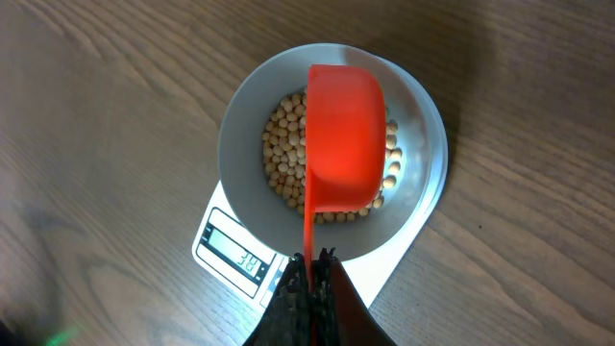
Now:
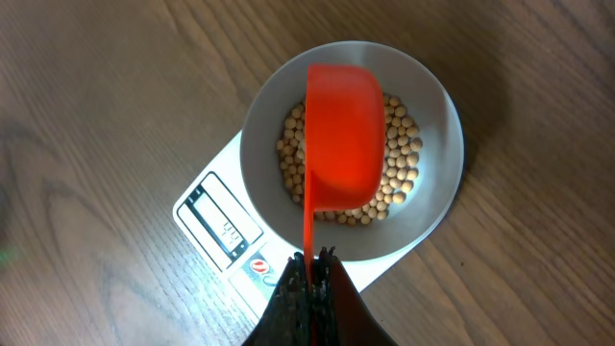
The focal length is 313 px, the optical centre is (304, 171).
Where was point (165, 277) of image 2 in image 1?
[205, 316]
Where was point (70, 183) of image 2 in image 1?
[100, 253]
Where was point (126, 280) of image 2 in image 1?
[172, 328]
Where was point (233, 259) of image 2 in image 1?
[258, 284]
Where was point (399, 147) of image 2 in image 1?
hidden
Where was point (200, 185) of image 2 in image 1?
[208, 222]
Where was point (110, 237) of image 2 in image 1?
[147, 293]
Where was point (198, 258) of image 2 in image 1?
[228, 290]
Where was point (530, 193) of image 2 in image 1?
[528, 135]
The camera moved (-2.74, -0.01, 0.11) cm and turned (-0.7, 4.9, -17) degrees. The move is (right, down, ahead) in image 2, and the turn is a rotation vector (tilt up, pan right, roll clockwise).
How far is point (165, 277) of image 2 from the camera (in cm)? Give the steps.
Same point in image 1: (205, 316)
Lens distortion: small
Corrected for the turn = (205, 316) rotated by (0.7, -4.9, 17) degrees = (136, 276)
Parallax in x = 136 - 165 = -29 px
Pixels from centre = 136 - 304 = -168 px
Depth = (focal length · move right - pixels from centre · move ahead) / parallax = (313 · (-2.74) - (-168) · 0.11) / (-29) = (-857.62 - (-18.48)) / (-29) = -839.14 / (-29) = 28.9 cm
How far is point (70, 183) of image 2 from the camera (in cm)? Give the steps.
Same point in image 1: (100, 253)
Lens distortion: small
Corrected for the turn = (100, 253) rotated by (0.7, -4.9, 17) degrees = (44, 183)
Parallax in x = 44 - 70 = -26 px
Pixels from centre = 44 - 304 = -260 px
Depth = (focal length · move right - pixels from centre · move ahead) / parallax = (313 · (-2.74) - (-260) · 0.11) / (-26) = (-857.62 - (-28.6)) / (-26) = -829.02 / (-26) = 31.9 cm
